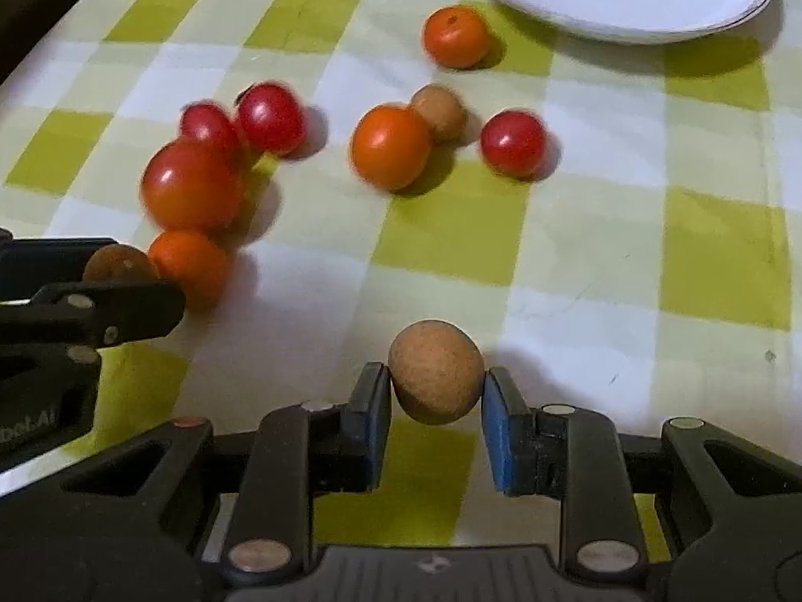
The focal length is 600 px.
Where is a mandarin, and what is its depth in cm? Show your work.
Pixel: (457, 35)
Edges: (425, 50), (487, 26)
Apparent size = sqrt((487 - 425)^2 + (50 - 26)^2) = 66 px
Actual size: about 3.2 cm
Distance = focal length * actual size / apparent size = 600 * 3.2 / 66 = 29.1 cm
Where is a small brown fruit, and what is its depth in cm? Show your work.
Pixel: (439, 113)
Edges: (422, 87), (463, 138)
Apparent size = sqrt((463 - 422)^2 + (138 - 87)^2) = 65 px
Actual size: about 2.8 cm
Distance = focal length * actual size / apparent size = 600 * 2.8 / 65 = 25.8 cm
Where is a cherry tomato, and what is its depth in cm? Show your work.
Pixel: (513, 142)
Edges: (479, 141), (549, 147)
Apparent size = sqrt((549 - 479)^2 + (147 - 141)^2) = 70 px
Actual size: about 2.9 cm
Distance = focal length * actual size / apparent size = 600 * 2.9 / 70 = 24.9 cm
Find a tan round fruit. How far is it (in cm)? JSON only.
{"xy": [435, 381], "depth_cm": 13.7}
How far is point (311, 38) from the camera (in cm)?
30.9
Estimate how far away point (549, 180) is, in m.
0.247
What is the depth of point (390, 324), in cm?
22.0
